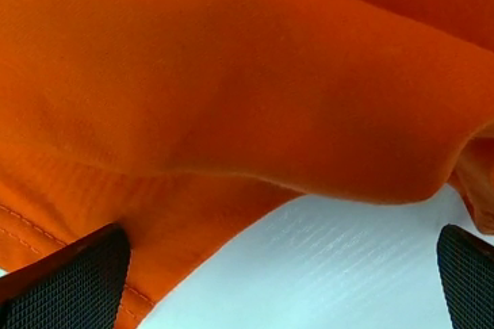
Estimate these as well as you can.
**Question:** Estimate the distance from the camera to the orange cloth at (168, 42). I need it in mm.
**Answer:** 106 mm

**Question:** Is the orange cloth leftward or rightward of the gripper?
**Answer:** left

